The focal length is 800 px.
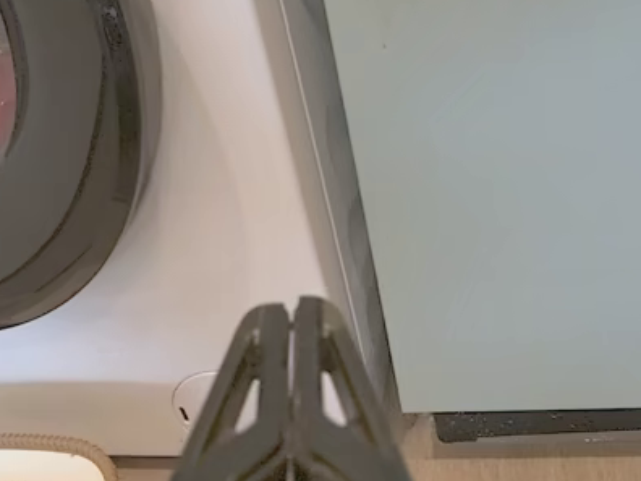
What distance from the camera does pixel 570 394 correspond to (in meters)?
0.631

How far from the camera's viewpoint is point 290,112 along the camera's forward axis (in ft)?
1.649

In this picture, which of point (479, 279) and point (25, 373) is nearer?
point (479, 279)

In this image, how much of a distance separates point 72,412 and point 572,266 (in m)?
0.459

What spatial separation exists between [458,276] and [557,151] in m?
0.118

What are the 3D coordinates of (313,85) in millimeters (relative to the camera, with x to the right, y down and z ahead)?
(-5, -98, 502)

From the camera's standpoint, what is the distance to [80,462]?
610 millimetres

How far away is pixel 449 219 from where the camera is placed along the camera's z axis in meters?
0.541

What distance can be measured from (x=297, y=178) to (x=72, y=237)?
161mm

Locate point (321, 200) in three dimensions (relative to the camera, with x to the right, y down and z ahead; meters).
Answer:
(0.000, -0.027, 0.549)

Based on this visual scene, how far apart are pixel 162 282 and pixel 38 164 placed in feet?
0.453

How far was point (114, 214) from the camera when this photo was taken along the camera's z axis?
52.2 centimetres

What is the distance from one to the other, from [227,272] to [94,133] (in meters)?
0.155

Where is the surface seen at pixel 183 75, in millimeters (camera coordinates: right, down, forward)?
(-87, -103, 492)

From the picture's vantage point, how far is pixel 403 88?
0.484 m

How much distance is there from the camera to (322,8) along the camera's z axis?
0.474m

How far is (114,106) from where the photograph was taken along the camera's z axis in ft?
1.553

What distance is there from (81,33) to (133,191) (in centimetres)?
11.0

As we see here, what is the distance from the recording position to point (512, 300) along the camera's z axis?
0.578 m
